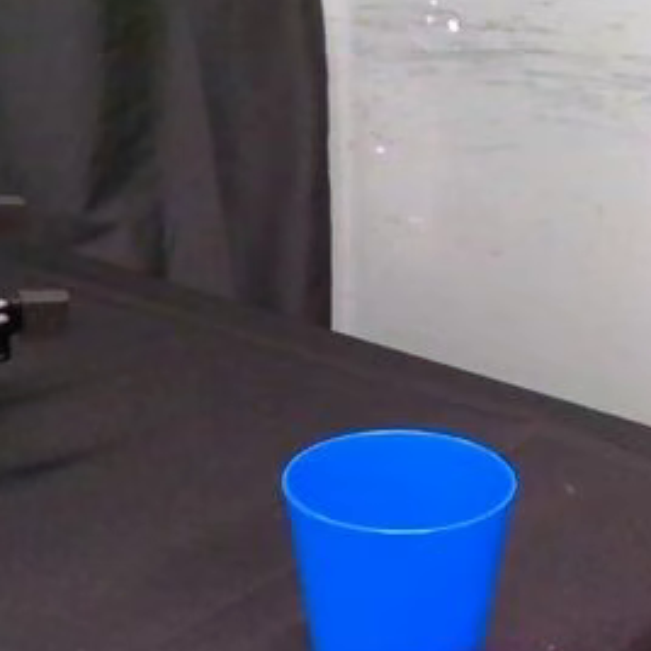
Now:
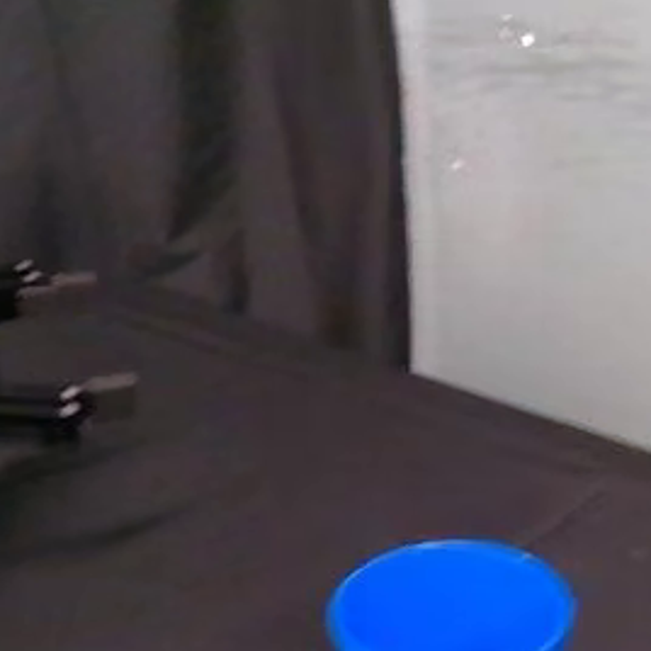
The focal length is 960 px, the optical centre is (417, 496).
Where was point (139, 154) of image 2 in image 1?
[59, 118]
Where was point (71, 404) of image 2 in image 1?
[1, 314]
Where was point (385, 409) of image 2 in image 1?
[313, 363]
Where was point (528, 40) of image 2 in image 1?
[454, 26]
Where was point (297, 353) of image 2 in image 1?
[222, 313]
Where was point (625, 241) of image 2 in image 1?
[544, 225]
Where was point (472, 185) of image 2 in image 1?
[395, 169]
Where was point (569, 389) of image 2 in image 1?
[487, 372]
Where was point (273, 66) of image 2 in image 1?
[198, 39]
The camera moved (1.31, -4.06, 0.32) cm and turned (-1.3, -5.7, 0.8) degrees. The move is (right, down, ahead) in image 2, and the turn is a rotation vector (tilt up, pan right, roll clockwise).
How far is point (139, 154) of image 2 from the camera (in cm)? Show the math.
Same point in image 1: (59, 118)
Lens distortion: small
Corrected for the turn = (59, 118) rotated by (1.3, 5.7, -0.8) degrees = (156, 109)
Parallax in y = 109 - 154 = -45 px
Pixels from centre = 109 - 496 = -387 px
Depth = (focal length · move down - pixels from centre · move ahead) / parallax = (960 · (-4.06) - (-387) · 0.32) / (-45) = (-3897.6 - (-123.84)) / (-45) = -3773.76 / (-45) = 83.9 cm
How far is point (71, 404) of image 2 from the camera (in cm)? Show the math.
Same point in image 1: (1, 314)
Lens distortion: small
Corrected for the turn = (1, 314) rotated by (1.3, 5.7, -0.8) degrees = (106, 303)
Parallax in y = 303 - 404 = -101 px
Pixels from centre = 303 - 496 = -193 px
Depth = (focal length · move down - pixels from centre · move ahead) / parallax = (960 · (-4.06) - (-193) · 0.32) / (-101) = (-3897.6 - (-61.76)) / (-101) = -3835.84 / (-101) = 38.0 cm
